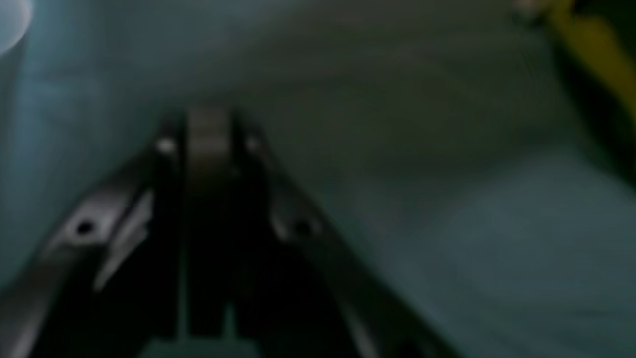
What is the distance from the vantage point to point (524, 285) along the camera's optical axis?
0.315 m

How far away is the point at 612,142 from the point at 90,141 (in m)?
0.318

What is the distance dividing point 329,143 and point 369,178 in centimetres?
3.1

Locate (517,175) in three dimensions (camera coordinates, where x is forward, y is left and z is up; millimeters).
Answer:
(347, -114, 2)

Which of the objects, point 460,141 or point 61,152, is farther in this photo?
point 460,141

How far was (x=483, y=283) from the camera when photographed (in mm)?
310

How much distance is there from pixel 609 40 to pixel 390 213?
16.5 centimetres

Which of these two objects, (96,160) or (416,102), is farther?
(416,102)

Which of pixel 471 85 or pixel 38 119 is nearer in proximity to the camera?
pixel 38 119

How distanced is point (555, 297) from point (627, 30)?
6.33 inches

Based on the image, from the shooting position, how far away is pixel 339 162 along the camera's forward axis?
324 millimetres

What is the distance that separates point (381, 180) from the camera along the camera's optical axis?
1.066ft

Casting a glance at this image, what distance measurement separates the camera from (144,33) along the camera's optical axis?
33.4cm

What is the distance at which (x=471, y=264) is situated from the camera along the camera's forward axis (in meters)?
0.314

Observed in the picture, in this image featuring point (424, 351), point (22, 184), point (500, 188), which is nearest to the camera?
point (424, 351)

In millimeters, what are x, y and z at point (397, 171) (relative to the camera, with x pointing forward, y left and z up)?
(330, -44, 5)

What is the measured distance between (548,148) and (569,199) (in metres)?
0.034

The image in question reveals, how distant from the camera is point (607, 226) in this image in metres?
0.344

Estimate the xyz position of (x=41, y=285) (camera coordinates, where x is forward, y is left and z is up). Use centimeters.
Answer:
(6.5, 3.6, -1.4)

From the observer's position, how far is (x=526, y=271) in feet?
1.048

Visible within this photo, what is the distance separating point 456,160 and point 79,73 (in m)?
0.234

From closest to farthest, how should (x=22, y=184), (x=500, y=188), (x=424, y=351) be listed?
1. (x=424, y=351)
2. (x=22, y=184)
3. (x=500, y=188)

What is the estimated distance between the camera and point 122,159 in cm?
29.2
